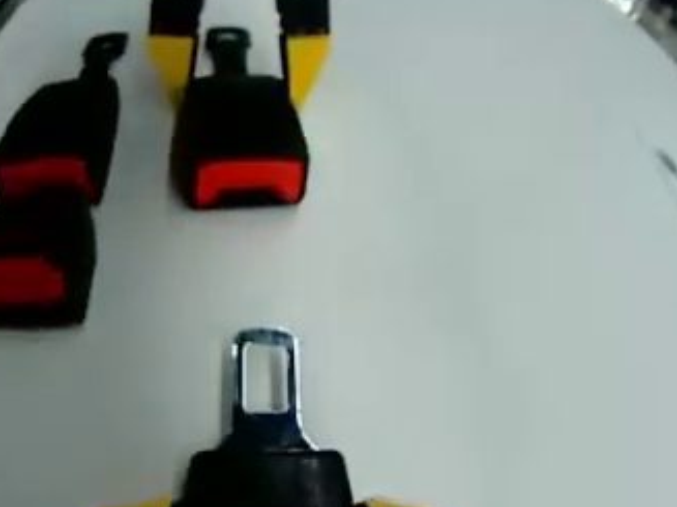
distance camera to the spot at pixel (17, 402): 0.119 m
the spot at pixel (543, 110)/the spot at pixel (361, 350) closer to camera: the spot at pixel (361, 350)
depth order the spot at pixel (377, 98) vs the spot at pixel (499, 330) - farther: the spot at pixel (377, 98)
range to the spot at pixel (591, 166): 0.287 m
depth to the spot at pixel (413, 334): 0.174 m
